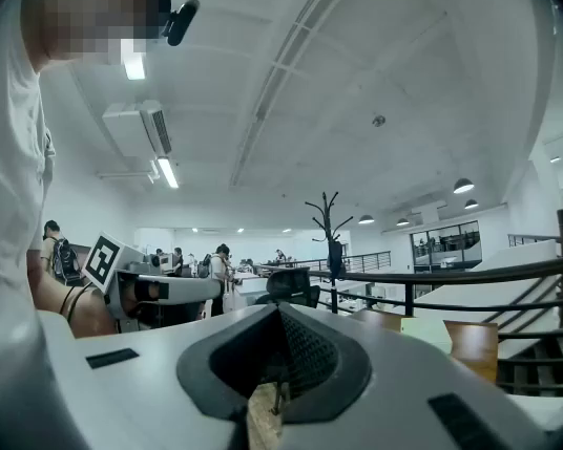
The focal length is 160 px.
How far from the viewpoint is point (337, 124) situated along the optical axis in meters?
2.706

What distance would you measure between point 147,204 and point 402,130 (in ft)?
22.334

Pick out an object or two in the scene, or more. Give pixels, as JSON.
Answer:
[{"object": "pale slab", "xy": [424, 333]}, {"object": "coat stand", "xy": [327, 233]}]

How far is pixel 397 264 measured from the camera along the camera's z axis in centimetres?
660.2

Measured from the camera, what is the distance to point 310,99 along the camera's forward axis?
2.169 meters

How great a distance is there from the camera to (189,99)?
1769mm

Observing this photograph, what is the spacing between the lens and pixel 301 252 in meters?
6.248

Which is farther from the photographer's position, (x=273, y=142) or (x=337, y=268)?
(x=273, y=142)

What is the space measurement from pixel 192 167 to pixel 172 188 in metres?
1.298

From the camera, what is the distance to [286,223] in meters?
5.249

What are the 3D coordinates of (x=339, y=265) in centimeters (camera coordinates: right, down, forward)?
(43.7, 30.6, 113.2)

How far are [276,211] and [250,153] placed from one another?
2.286 metres

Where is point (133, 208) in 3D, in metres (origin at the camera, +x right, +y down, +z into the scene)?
(-4.318, -0.509, 3.621)

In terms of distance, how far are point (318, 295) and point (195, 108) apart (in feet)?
9.787

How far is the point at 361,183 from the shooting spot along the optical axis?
16.520ft

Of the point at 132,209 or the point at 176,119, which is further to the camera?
the point at 132,209

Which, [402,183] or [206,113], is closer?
[206,113]

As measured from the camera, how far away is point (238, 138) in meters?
2.804
